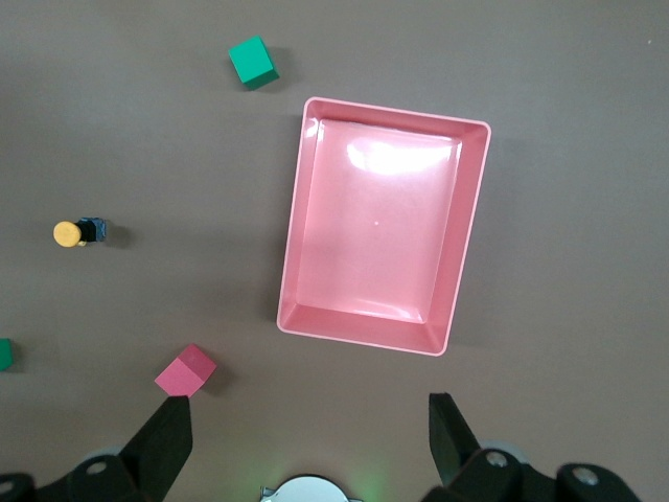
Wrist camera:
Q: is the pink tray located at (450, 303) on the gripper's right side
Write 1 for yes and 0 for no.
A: 1
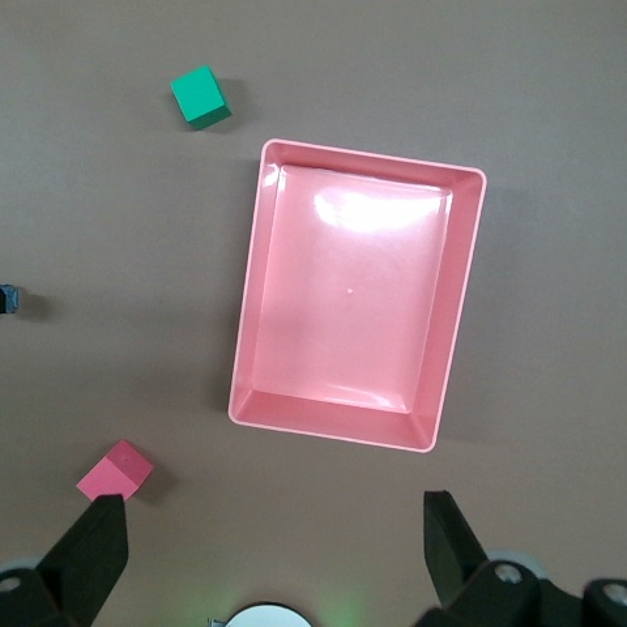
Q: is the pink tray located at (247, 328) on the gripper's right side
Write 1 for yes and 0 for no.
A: 0
